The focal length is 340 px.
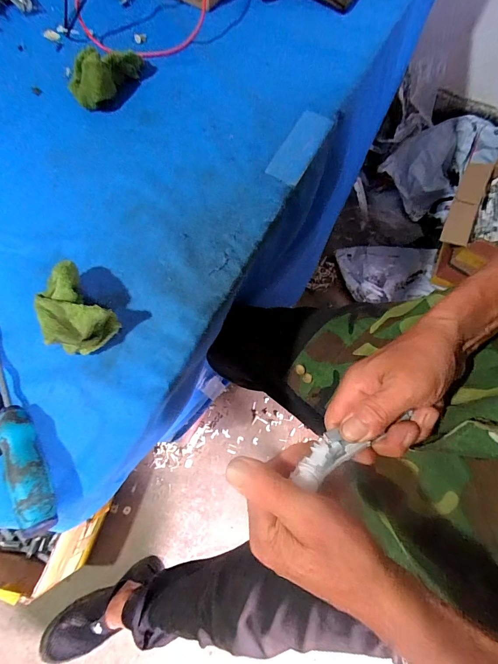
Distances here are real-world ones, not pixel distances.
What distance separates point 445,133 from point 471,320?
869 millimetres

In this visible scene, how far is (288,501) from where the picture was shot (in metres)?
0.224

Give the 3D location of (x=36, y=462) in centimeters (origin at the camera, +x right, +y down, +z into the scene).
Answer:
(-17.5, 10.7, 27.5)

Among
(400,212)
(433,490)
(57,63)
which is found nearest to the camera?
(433,490)

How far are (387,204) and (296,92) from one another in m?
0.600

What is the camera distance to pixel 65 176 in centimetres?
41.2

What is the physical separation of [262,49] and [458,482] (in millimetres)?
570

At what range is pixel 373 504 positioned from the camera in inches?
15.39

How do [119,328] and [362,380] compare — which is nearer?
[362,380]

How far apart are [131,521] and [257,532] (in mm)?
759

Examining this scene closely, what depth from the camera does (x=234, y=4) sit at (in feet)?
1.607

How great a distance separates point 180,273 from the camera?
1.155 feet

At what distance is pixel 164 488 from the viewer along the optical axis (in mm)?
866

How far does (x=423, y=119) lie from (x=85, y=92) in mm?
834

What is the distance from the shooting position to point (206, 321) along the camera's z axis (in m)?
0.335

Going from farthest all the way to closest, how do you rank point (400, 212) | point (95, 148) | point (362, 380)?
point (400, 212), point (95, 148), point (362, 380)

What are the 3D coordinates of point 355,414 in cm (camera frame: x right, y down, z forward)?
(8.4, 6.5, 26.5)

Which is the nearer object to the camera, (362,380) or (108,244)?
(362,380)

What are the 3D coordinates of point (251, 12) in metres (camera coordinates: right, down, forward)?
(0.004, -0.466, 0.488)

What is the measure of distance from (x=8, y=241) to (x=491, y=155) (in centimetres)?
111.0

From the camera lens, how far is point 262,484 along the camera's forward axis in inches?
9.13

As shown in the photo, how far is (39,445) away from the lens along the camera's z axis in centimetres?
29.4

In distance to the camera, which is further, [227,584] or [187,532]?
[187,532]
